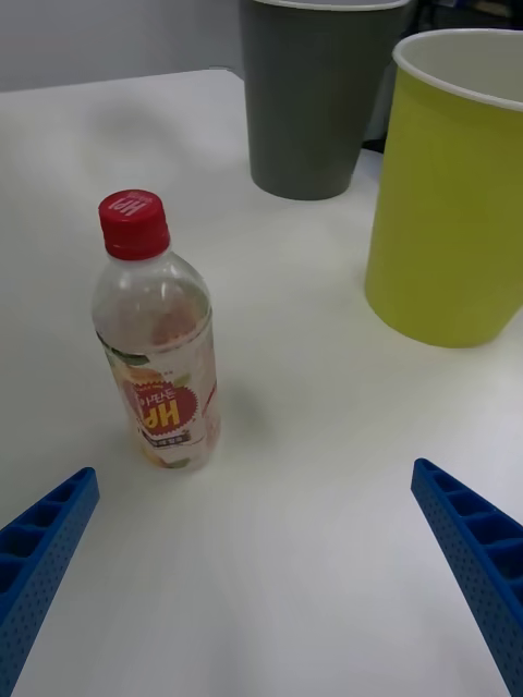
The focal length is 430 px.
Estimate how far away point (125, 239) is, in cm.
19.6
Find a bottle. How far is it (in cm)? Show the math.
Pixel: (151, 318)
Edge pixels: (97, 334), (210, 325)
Span in pixels = √((210 - 97)² + (334 - 325)²) = 113 px
Real span ≈ 6.2 cm
Depth = focal length · real span / span in pixels = 430 · 6.2 / 113 = 23.6 cm
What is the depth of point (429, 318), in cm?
41.0
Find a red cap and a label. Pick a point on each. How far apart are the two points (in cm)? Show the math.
Red cap: pixel (135, 223), depth ≈ 19.2 cm
Label: pixel (173, 407), depth ≈ 27.5 cm
Gap across the image ≈ 9.4 cm
Depth gap = 27.5 - 19.2 = 8.3 cm
Distance = √(gap across the image² + depth gap²) = √(9.4² + 8.3²) = 12.5 cm
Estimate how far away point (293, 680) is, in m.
0.249
